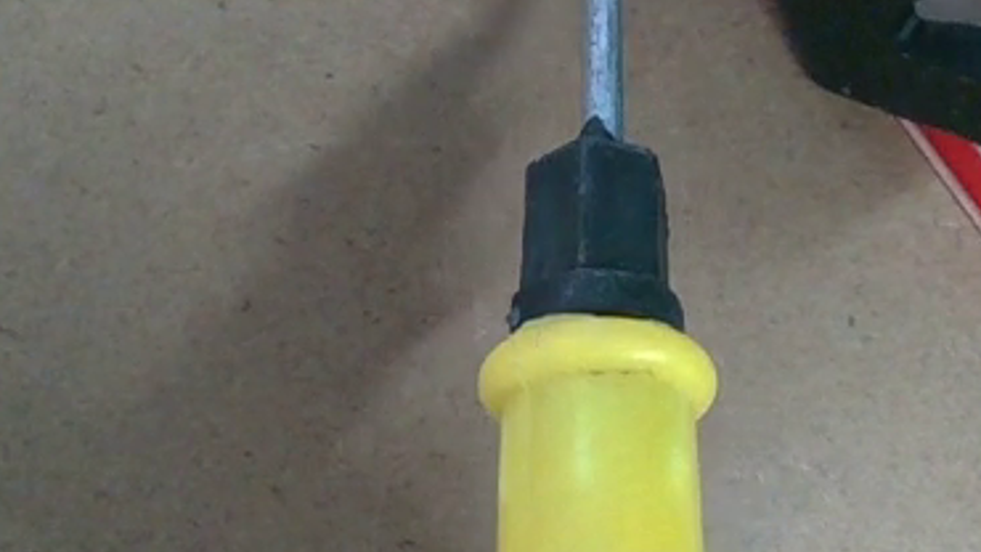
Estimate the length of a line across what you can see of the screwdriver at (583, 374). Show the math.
True size: about 1.8 cm
Opposite edges: (481, 374), (714, 374)
Size in pixels = 714 - 481 = 233 px
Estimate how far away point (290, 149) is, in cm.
12.0
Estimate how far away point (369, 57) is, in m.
0.122
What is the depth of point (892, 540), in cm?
13.8
